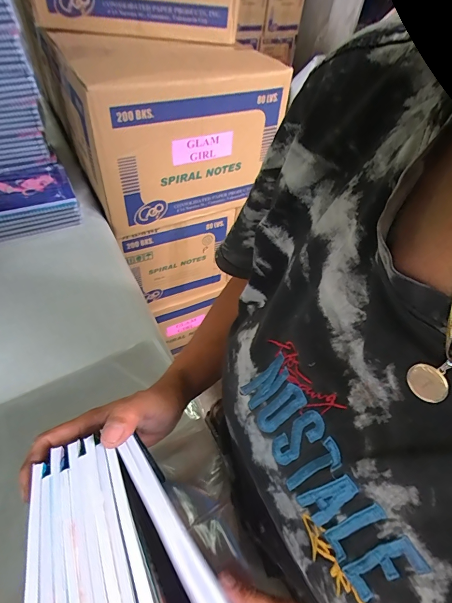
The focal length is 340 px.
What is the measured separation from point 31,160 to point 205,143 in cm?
38.6

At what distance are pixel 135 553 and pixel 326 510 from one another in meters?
0.122

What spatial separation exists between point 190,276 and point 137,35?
1.831ft

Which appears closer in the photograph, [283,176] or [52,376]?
[283,176]

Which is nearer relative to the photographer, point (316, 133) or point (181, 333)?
point (316, 133)

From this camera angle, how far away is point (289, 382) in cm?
21.3

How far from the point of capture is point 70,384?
1.566 ft

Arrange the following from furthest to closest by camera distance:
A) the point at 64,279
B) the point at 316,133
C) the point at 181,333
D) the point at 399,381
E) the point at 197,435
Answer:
the point at 181,333 > the point at 64,279 > the point at 197,435 > the point at 316,133 > the point at 399,381

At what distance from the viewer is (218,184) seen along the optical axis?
77.5cm

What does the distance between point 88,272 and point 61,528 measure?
1.551 ft

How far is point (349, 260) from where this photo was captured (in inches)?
7.01

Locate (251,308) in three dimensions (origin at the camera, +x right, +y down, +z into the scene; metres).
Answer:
(0.022, 0.006, 0.292)

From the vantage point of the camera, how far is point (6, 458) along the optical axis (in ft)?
1.368

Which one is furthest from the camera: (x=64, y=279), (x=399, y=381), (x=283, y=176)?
(x=64, y=279)

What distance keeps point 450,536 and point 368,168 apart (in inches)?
6.92

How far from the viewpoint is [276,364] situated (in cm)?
22.7

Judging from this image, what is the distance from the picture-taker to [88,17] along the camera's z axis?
67.6 centimetres

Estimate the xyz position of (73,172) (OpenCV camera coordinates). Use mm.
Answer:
(-363, -307, 807)

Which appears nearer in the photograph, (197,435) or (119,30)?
(197,435)

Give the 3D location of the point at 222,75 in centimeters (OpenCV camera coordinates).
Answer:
(-0.6, -42.2, 63.4)

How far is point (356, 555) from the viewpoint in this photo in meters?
0.181

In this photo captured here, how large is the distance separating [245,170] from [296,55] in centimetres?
211.5

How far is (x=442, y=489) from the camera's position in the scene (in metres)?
0.145
